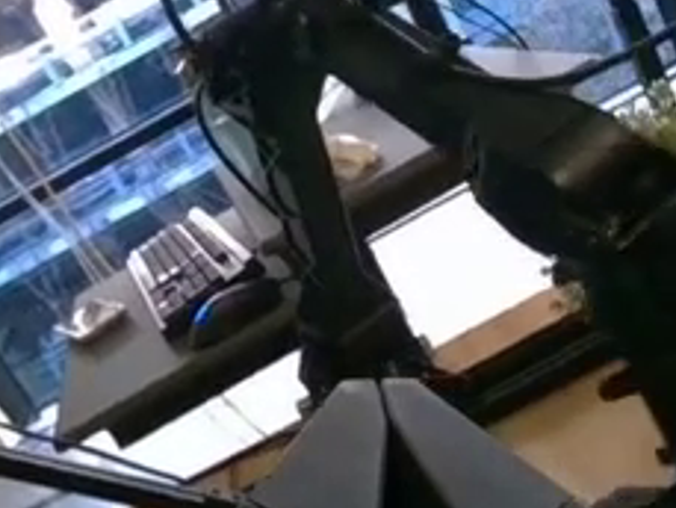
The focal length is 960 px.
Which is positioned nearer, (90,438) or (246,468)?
(246,468)

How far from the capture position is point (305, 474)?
79mm

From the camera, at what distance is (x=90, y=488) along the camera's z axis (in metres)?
0.812

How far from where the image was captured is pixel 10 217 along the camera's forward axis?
3485 millimetres

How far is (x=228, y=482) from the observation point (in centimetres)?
93.6

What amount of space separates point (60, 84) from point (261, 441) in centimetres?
270.6

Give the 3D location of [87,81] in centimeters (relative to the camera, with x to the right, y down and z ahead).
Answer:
(-90.7, -62.2, 341.5)

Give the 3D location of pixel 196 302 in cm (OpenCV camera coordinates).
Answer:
(-18.1, 6.2, 121.1)

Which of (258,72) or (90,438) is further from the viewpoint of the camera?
(90,438)

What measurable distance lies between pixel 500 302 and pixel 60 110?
276.5cm

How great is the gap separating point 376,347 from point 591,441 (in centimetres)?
18.3

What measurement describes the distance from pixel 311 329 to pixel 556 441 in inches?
8.45

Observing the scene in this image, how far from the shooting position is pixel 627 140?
18.64 inches

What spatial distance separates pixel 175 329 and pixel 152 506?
41.7 centimetres

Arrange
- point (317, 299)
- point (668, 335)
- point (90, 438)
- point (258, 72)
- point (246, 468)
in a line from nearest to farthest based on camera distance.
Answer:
1. point (668, 335)
2. point (258, 72)
3. point (317, 299)
4. point (246, 468)
5. point (90, 438)

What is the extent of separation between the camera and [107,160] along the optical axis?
11.460ft

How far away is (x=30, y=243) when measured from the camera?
352.3 cm

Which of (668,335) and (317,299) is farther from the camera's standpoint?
(317,299)

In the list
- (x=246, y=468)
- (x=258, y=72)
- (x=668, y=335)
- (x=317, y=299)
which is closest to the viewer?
(x=668, y=335)

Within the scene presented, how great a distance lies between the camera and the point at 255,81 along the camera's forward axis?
65.3 cm

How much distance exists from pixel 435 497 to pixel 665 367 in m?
0.425

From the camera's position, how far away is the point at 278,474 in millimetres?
80

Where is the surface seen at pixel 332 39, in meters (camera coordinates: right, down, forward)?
(-0.004, -0.134, 0.599)
